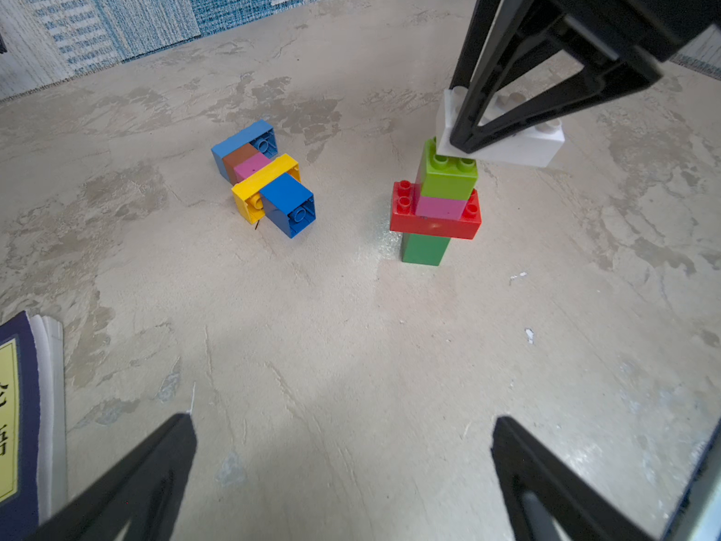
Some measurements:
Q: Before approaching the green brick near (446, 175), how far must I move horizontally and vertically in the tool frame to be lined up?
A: Right: 0.06 metres, up: 0.04 metres.
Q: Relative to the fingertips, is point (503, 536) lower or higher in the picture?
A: Lower.
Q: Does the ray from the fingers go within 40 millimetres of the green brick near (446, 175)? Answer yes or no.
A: No.
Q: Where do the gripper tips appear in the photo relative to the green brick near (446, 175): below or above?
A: Below.
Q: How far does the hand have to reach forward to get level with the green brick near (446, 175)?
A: Approximately 0.12 metres.
